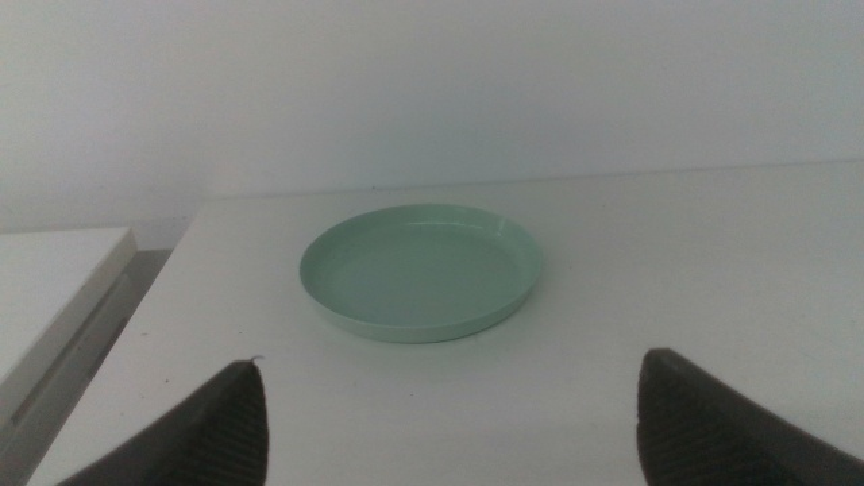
quick check: the mint green bowl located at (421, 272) left or right of the tool tip Left
Depth of the mint green bowl from the viewer? About 0.482 meters
